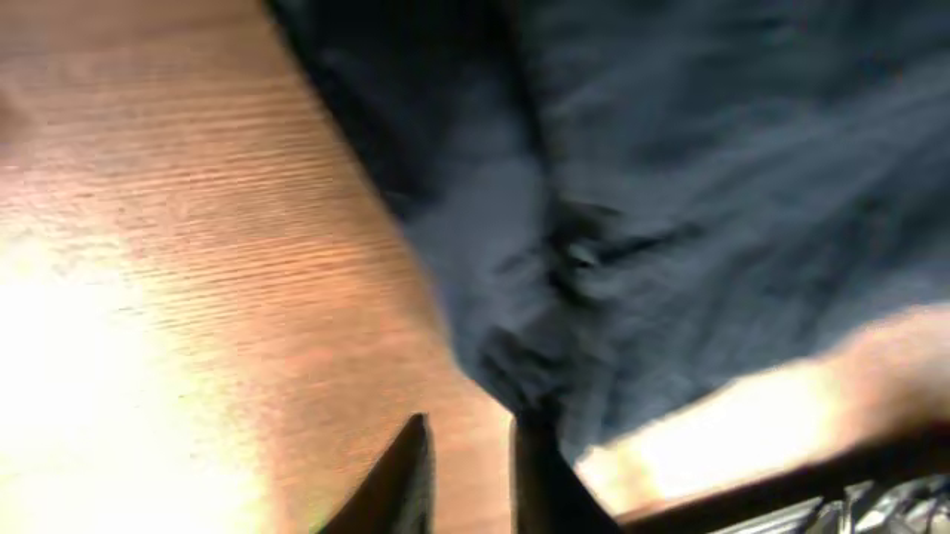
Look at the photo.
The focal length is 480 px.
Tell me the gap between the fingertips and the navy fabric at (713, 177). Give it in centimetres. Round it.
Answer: about 13 centimetres
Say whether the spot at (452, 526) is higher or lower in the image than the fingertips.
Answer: lower
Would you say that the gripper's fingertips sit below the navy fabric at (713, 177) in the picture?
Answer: yes
